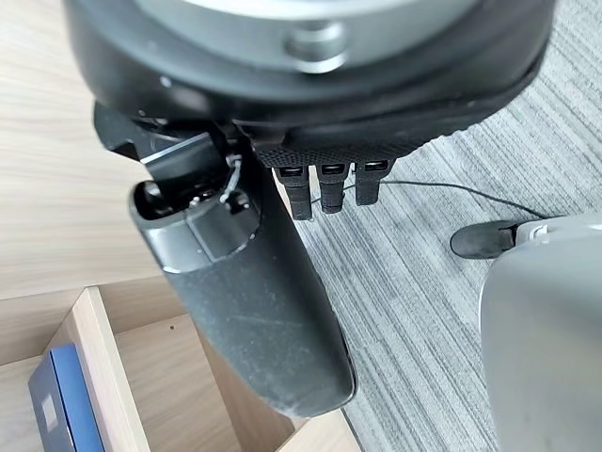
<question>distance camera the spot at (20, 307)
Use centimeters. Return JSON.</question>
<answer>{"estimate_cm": 42.9}</answer>
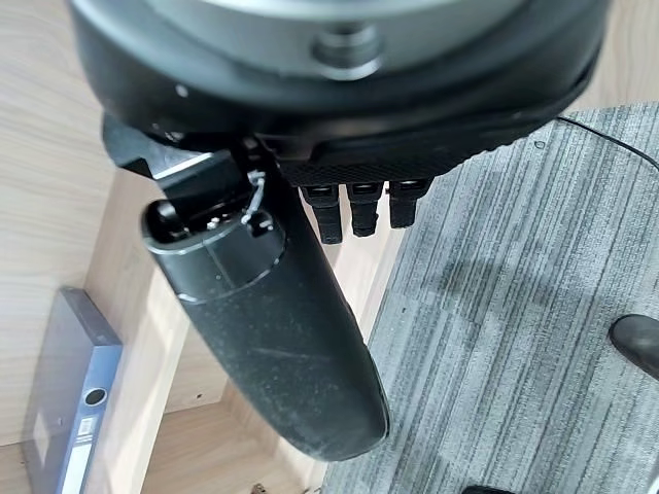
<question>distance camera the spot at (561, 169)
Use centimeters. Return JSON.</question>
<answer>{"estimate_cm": 54.6}</answer>
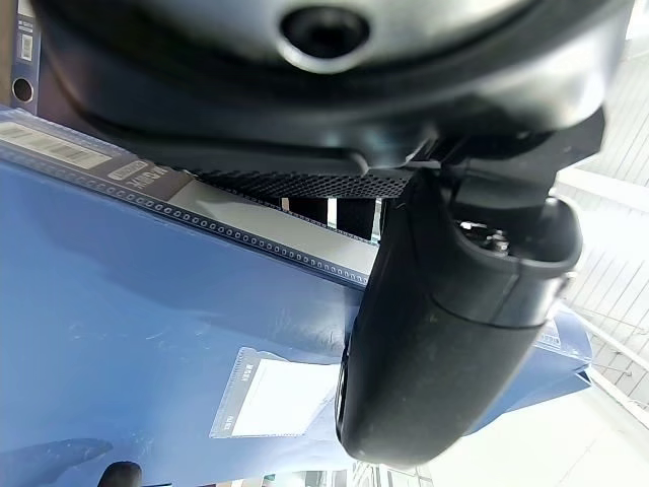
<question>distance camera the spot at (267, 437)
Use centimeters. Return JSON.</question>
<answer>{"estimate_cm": 13.8}</answer>
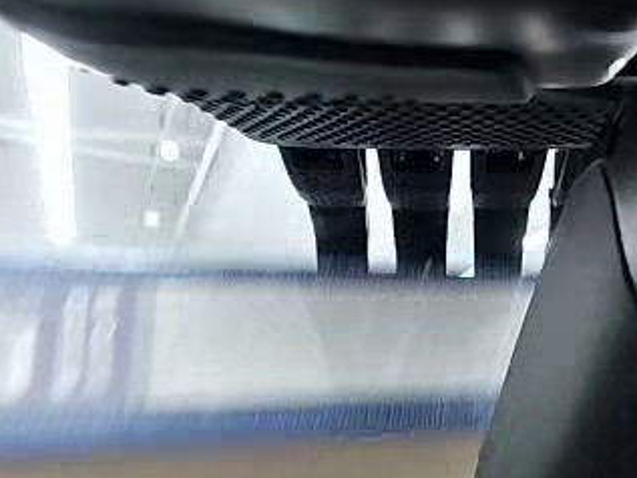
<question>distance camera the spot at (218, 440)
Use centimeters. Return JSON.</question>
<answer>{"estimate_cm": 12.2}</answer>
